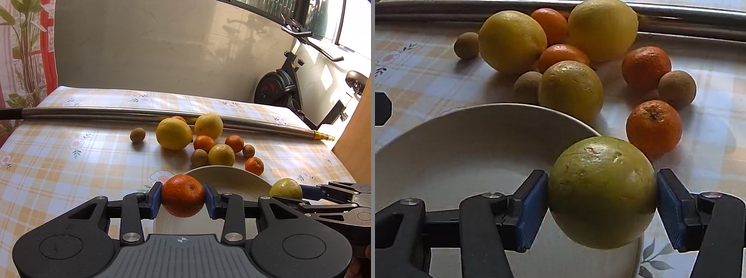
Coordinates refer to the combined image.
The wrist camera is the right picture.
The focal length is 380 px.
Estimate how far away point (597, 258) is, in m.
0.183
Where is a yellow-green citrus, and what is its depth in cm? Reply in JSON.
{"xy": [601, 191], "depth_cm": 11.9}
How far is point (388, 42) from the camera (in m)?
0.432
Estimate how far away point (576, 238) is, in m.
0.125
